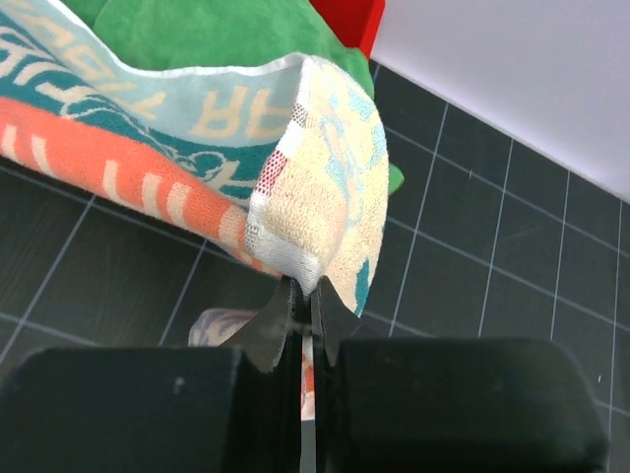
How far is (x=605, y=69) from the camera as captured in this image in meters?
0.421

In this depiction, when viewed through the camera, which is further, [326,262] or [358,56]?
[358,56]

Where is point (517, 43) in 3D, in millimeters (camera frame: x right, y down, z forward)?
(222, -215, 422)

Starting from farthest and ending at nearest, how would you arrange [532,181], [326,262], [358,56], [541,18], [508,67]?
[532,181]
[508,67]
[541,18]
[358,56]
[326,262]

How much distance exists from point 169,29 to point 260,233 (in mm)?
252

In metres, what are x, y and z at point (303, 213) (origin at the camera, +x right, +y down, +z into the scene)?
(-0.004, -0.008, 0.129)

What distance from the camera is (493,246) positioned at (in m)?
0.472

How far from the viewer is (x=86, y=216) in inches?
13.12

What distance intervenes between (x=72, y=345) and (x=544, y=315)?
1.661ft

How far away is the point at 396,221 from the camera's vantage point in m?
0.435

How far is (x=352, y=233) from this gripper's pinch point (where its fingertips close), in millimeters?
31

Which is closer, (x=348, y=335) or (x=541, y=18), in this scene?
(x=348, y=335)

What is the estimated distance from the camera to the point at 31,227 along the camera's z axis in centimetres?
31.8

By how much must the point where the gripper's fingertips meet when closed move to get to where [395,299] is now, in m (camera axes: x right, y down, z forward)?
(0.088, 0.046, 0.262)

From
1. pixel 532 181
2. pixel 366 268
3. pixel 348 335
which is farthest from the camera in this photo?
pixel 532 181

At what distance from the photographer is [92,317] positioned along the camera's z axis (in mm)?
317

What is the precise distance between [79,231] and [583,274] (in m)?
0.592

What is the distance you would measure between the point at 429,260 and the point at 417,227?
0.132 ft

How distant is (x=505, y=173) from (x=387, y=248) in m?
0.215

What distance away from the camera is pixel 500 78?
467mm

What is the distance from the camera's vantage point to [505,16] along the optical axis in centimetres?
39.9

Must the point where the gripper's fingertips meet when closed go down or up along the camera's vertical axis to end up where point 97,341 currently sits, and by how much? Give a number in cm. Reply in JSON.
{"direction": "down", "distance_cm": 6.6}

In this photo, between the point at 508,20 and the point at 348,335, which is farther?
the point at 508,20

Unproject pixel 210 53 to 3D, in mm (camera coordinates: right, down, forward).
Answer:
(-83, -144, 300)

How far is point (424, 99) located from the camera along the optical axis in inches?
19.33

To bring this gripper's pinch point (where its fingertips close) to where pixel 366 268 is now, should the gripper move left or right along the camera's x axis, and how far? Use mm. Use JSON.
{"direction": "right", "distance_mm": 27}

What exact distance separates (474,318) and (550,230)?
181 millimetres
